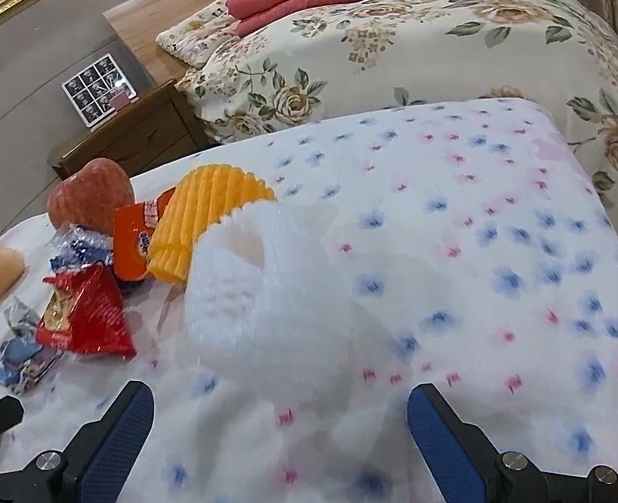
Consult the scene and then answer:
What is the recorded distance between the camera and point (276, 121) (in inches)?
43.08

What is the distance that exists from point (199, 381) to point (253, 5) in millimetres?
1348

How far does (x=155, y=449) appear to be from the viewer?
141 millimetres

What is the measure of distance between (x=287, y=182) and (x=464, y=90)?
0.60 meters

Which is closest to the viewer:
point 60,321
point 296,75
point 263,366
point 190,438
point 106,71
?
point 263,366

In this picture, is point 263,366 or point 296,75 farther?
point 296,75

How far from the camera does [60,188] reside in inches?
11.23

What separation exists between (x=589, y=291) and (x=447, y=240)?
7.8 cm

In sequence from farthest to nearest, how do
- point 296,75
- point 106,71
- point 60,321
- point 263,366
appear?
point 106,71
point 296,75
point 60,321
point 263,366

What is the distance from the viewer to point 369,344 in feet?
0.49

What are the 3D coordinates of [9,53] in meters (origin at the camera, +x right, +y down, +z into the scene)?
(-1.210, -0.886, 0.967)

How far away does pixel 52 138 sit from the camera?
4.053 ft

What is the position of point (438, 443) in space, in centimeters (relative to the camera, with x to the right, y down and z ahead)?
(3.8, 5.2, 8.8)

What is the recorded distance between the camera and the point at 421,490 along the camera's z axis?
99mm

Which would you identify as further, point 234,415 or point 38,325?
point 38,325

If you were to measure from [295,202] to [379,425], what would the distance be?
16.6 cm

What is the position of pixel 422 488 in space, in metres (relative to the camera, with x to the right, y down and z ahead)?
(0.041, 0.078, 0.100)

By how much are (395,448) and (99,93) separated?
61.53 inches

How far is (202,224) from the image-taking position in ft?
0.60

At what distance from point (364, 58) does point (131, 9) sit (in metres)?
1.19

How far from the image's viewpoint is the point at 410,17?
0.73 metres

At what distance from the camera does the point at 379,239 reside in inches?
7.70

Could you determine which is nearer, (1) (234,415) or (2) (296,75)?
(1) (234,415)
